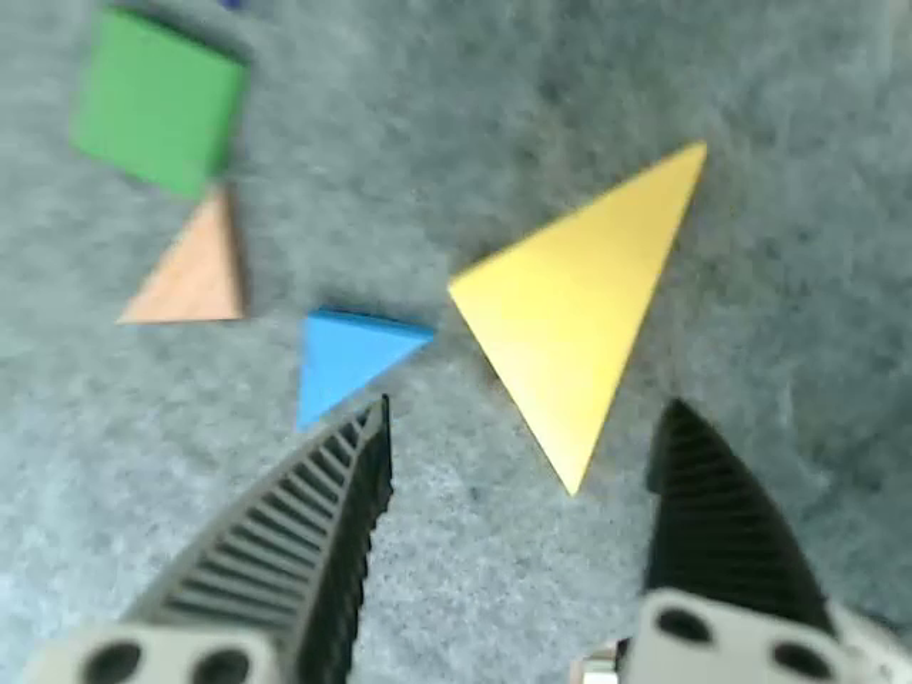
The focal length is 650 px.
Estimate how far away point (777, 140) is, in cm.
14.8
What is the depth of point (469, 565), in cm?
19.1
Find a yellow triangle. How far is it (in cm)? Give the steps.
Position in the image: (586, 299)
Edge pixels: (483, 259), (642, 320)
Apparent span = √((642 − 483)² + (320 − 259)²) = 170 px
True span ≈ 4.2 cm
Distance from the camera = focal length × true span / apparent span = 650 × 4.2 / 170 = 16.1 cm
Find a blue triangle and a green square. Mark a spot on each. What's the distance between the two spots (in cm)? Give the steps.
Blue triangle: pixel (349, 361), depth ≈ 16.4 cm
Green square: pixel (156, 100), depth ≈ 14.7 cm
Offset across the image ≈ 7.3 cm
Depth offset = 16.4 − 14.7 = 1.7 cm
Total distance = √(offset across the image² + depth offset²) = √(7.3² + 1.7²) = 7.5 cm
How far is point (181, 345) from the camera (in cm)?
17.5
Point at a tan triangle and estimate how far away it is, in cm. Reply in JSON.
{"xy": [194, 272], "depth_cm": 15.9}
